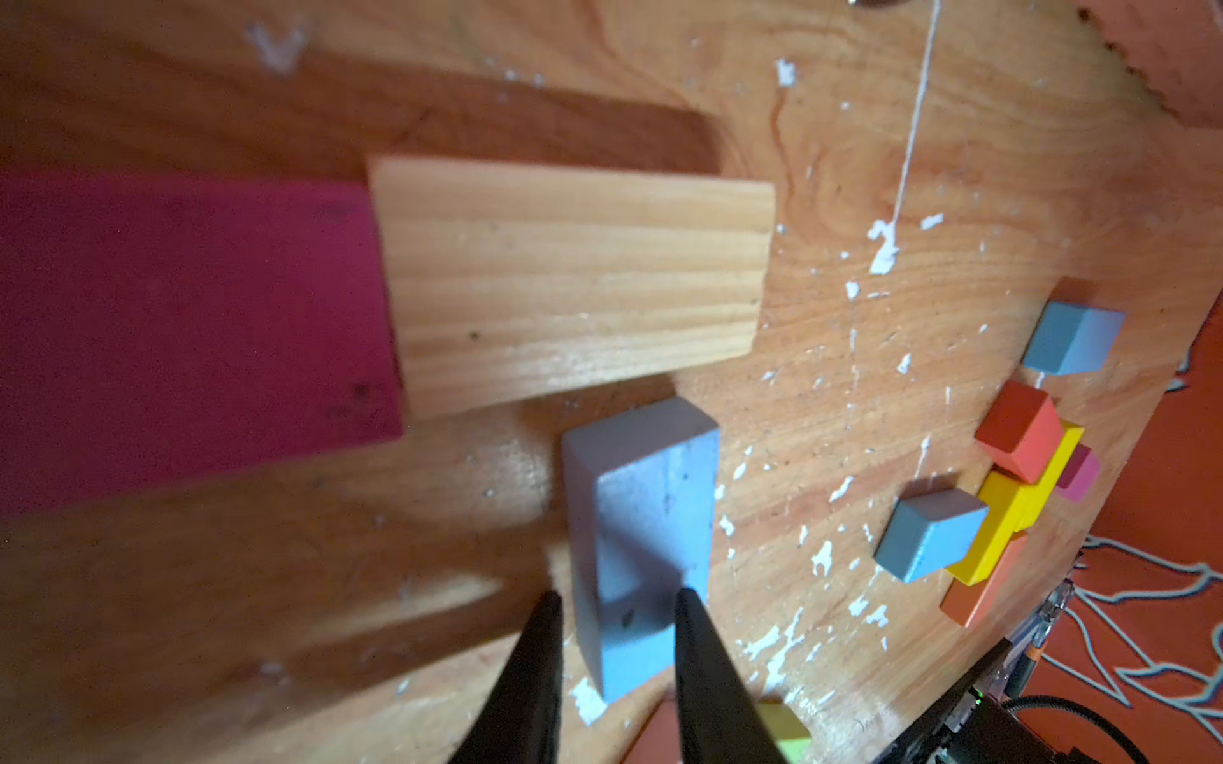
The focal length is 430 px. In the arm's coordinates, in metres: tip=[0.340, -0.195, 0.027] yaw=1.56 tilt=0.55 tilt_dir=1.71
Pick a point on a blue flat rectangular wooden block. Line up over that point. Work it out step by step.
Blue flat rectangular wooden block: pixel (644, 523)
Spot straight below the gripper: (618, 611)
Error right in the picture ~ 0.003 m
Error up in the picture ~ 0.027 m
Picture right, in the arm's axes = (cos(yaw), sin(yaw)) = (cos(1.56), sin(1.56)) = (0.011, 1.000)
Picture up, in the arm's axes = (-sin(yaw), cos(yaw)) = (-1.000, 0.011)
Move = error right * picture right + error up * picture up = 0.003 * (0.011, 1.000) + 0.027 * (-1.000, 0.011) = (-0.027, 0.003) m
New position = tip + move = (0.340, -0.195) + (-0.027, 0.003) = (0.313, -0.192) m
Distance to move = sqrt((-0.027)**2 + 0.003**2) = 0.027 m
Lined up to begin with (within 0.02 m)? 0.027 >= 0.02, so no
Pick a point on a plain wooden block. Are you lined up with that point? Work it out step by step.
Plain wooden block: pixel (568, 283)
Spot straight below the gripper: (618, 611)
Error right in the picture ~ -0.011 m
Error up in the picture ~ 0.072 m
Picture right, in the arm's axes = (cos(yaw), sin(yaw)) = (cos(1.56), sin(1.56)) = (0.011, 1.000)
Picture up, in the arm's axes = (-sin(yaw), cos(yaw)) = (-1.000, 0.011)
Move = error right * picture right + error up * picture up = -0.011 * (0.011, 1.000) + 0.072 * (-1.000, 0.011) = (-0.072, -0.010) m
New position = tip + move = (0.340, -0.195) + (-0.072, -0.010) = (0.268, -0.205) m
Distance to move = sqrt((-0.072)**2 + (-0.010)**2) = 0.073 m
Lined up (within 0.02 m)? 0.073 >= 0.02, so no
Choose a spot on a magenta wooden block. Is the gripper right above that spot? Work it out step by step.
Magenta wooden block: pixel (186, 330)
Spot straight below the gripper: (618, 611)
Error right in the picture ~ -0.050 m
Error up in the picture ~ 0.071 m
Picture right, in the arm's axes = (cos(yaw), sin(yaw)) = (cos(1.56), sin(1.56)) = (0.011, 1.000)
Picture up, in the arm's axes = (-sin(yaw), cos(yaw)) = (-1.000, 0.011)
Move = error right * picture right + error up * picture up = -0.050 * (0.011, 1.000) + 0.071 * (-1.000, 0.011) = (-0.072, -0.049) m
New position = tip + move = (0.340, -0.195) + (-0.072, -0.049) = (0.268, -0.244) m
Distance to move = sqrt((-0.072)**2 + (-0.049)**2) = 0.087 m
Lined up (within 0.02 m)? 0.087 >= 0.02, so no
